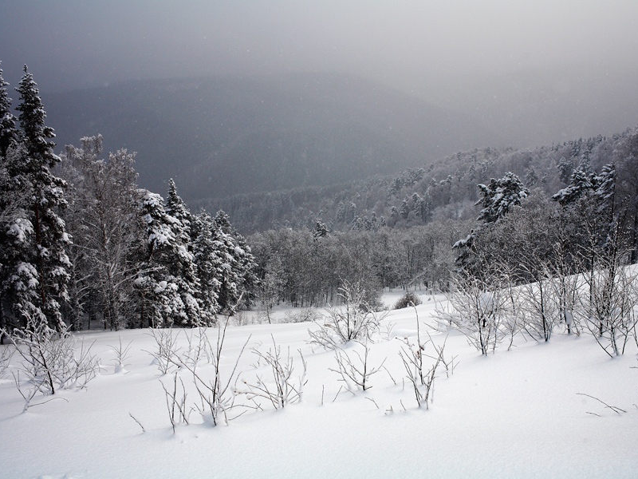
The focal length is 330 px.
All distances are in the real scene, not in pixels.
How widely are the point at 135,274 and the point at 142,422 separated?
15.2 meters

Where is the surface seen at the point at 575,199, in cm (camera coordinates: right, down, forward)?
(2261, -353, 2806)

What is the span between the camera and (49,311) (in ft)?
43.8

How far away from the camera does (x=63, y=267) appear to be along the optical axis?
1483 centimetres

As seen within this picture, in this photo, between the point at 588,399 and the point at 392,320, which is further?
the point at 392,320

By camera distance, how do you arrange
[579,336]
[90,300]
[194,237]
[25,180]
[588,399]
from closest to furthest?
[588,399] < [579,336] < [25,180] < [90,300] < [194,237]

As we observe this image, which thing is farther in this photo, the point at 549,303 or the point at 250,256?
the point at 250,256

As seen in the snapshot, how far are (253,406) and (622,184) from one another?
1244 inches

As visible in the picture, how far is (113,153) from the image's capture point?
673 inches

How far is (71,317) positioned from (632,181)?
3917 cm

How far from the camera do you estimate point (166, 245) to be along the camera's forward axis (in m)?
17.7

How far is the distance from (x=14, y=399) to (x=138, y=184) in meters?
16.7

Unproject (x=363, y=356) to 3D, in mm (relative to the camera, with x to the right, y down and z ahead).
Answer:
(658, 1721, 4795)

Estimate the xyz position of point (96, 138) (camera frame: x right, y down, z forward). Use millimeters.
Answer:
(-12223, -5539, 18466)

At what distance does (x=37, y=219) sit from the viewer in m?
13.5

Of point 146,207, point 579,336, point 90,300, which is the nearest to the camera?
point 579,336

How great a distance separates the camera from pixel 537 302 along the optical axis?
14.6 ft

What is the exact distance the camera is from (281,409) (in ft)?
9.56

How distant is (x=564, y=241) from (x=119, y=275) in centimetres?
1883

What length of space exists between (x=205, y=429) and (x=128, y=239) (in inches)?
685

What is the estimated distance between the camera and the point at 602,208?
22.9m

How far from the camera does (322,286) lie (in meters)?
54.3

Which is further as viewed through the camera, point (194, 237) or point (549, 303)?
point (194, 237)
